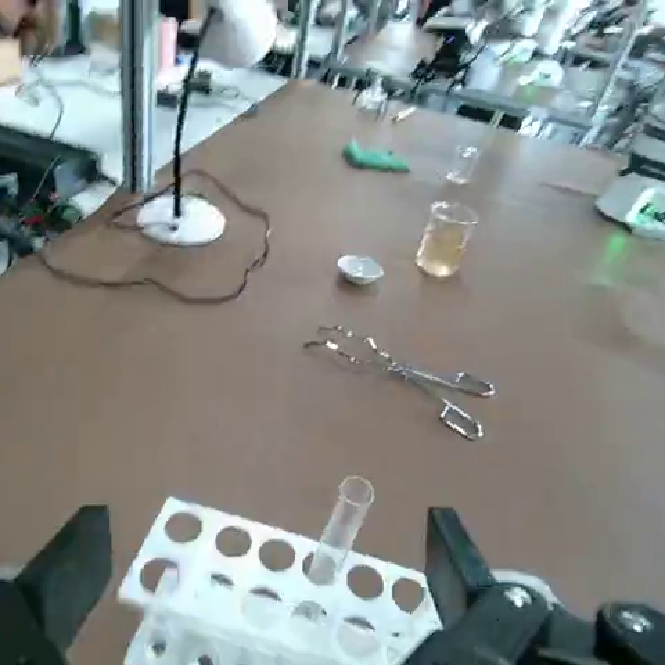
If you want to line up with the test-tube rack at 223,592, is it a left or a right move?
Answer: left
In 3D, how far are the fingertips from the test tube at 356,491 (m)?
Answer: 0.15 m
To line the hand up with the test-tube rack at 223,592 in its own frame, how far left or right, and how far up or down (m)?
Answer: left by 0.04 m / down by 0.11 m
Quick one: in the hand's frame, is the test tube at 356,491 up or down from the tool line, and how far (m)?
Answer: down by 0.05 m
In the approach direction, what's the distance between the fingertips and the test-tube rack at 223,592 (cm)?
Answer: 14 cm
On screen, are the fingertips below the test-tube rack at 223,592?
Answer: no
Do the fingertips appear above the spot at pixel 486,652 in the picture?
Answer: yes
